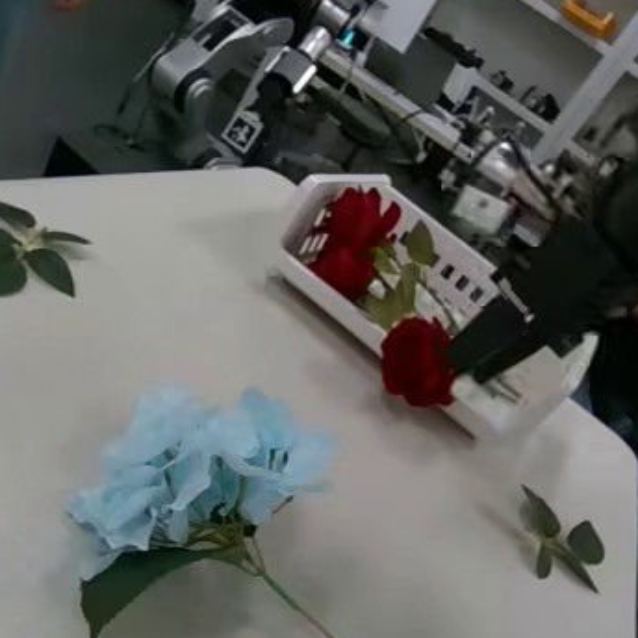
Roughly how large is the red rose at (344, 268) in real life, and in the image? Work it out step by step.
Physical size ≈ 6.7 cm
Edges: (321, 253), (369, 285)
Apparent size = √((369 - 321)² + (285 - 253)²) = 58 px
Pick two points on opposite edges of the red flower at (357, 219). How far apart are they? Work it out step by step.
Physical size ≈ 8.0 cm
Edges: (327, 218), (396, 222)
Apparent size = √((396 - 327)² + (222 - 218)²) = 69 px
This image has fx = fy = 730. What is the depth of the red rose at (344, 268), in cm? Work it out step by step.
Distance = focal length × physical size / apparent size = 730 × 6.7 / 58 = 84.3 cm
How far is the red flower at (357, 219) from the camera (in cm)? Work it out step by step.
Distance = focal length × physical size / apparent size = 730 × 8.0 / 69 = 84.6 cm
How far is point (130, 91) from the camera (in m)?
3.62
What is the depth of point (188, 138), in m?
2.32
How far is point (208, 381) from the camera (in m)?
0.62
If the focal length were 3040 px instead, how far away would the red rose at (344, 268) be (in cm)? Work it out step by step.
Distance = focal length × physical size / apparent size = 3040 × 6.7 / 58 = 351.2 cm
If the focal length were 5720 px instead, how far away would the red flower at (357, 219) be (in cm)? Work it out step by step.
Distance = focal length × physical size / apparent size = 5720 × 8.0 / 69 = 663.2 cm
